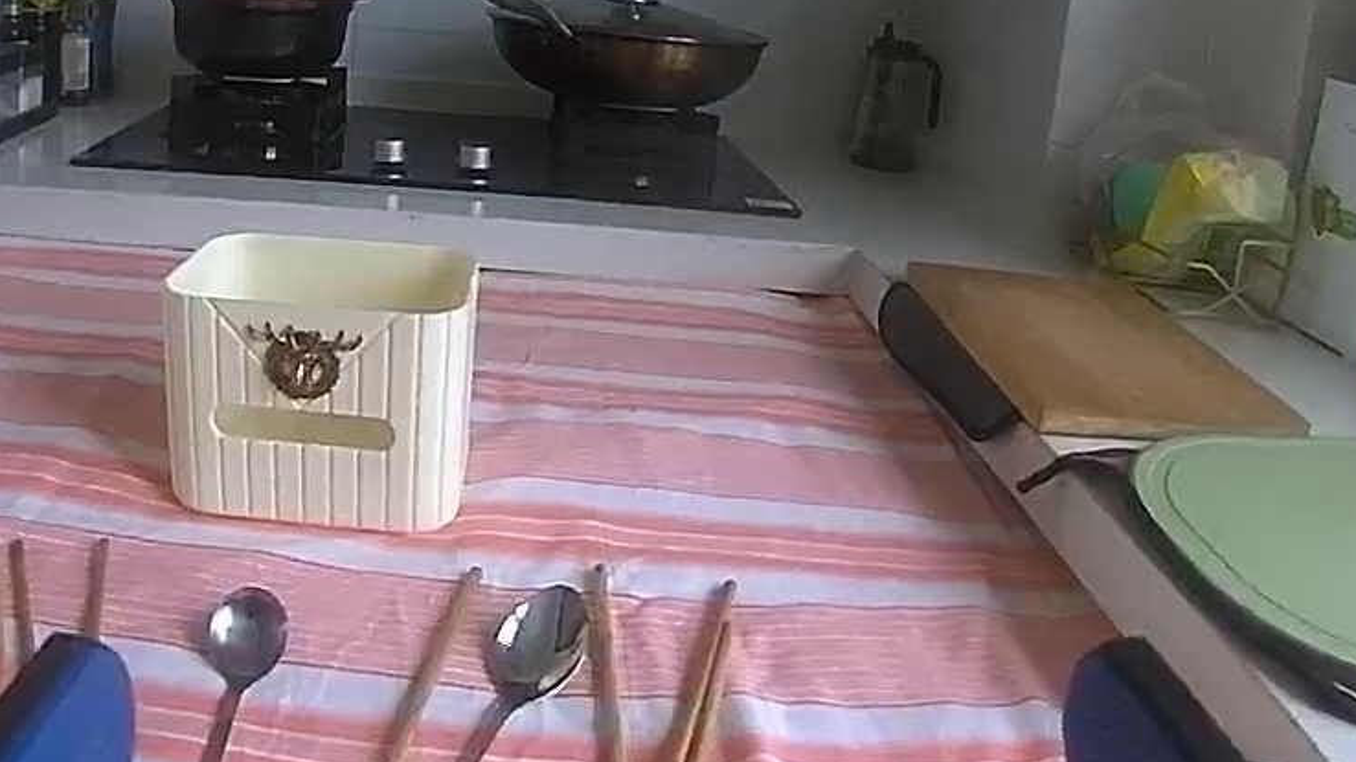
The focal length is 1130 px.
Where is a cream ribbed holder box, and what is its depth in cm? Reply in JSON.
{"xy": [313, 357], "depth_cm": 55.7}
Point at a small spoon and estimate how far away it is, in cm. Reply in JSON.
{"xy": [250, 623], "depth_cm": 47.1}
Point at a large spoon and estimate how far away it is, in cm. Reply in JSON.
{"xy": [537, 639], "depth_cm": 49.3}
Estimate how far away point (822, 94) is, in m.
1.591
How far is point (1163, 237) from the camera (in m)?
0.969
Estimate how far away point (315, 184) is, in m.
1.071
